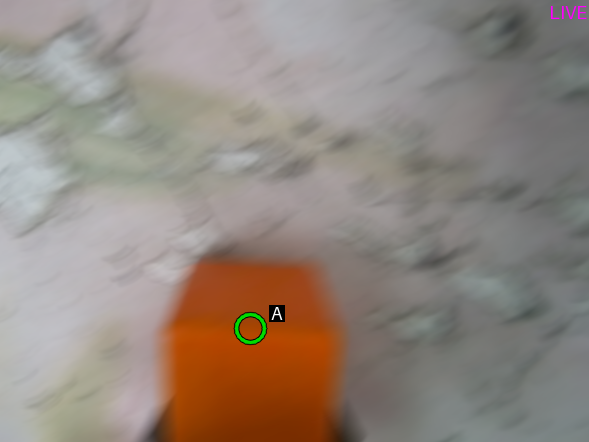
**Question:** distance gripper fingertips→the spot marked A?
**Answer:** I estimate 40mm.

